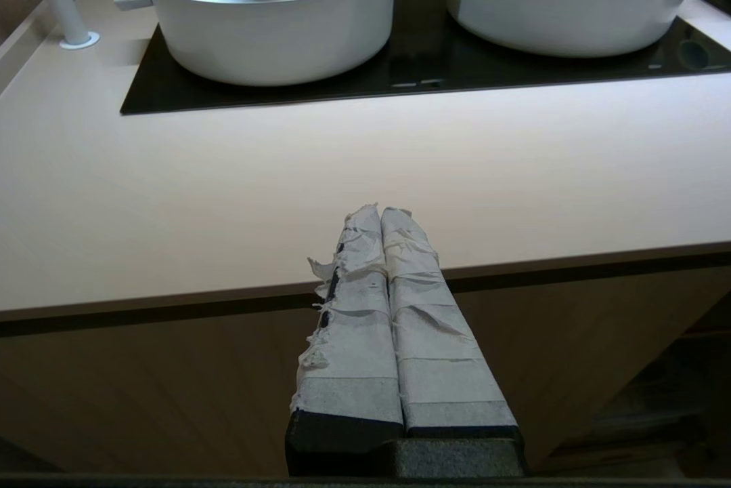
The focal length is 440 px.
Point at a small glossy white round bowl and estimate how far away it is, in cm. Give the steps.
Position in the image: (554, 28)
Edge pixels: (466, 28), (668, 28)
Size in pixels = 668 - 466 = 202 px
True size ≈ 26.3 cm
Distance = focal length * true size / size in pixels = 440 * 26.3 / 202 = 57.3 cm
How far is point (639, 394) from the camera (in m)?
0.95
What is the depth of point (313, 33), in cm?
50.2
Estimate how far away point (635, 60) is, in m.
0.59
